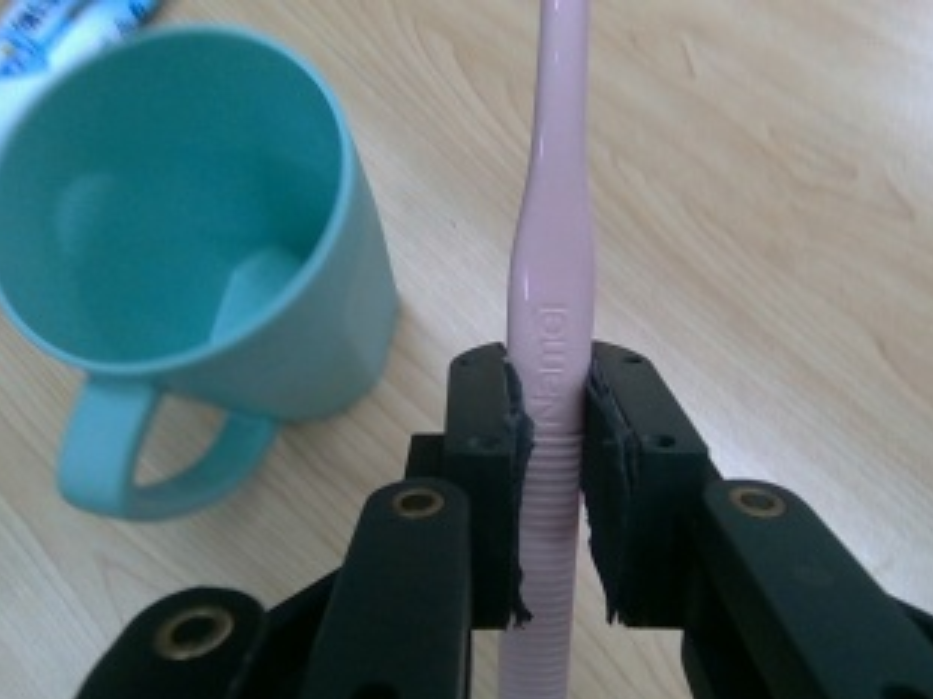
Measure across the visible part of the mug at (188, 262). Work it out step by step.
Physical size ≈ 12.0 cm
Opposite edges: (113, 45), (257, 459)
Size in pixels = √((257 - 113)² + (459 - 45)²) = 438 px
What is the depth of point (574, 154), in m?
0.093
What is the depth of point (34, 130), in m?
0.156
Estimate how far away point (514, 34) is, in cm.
27.4
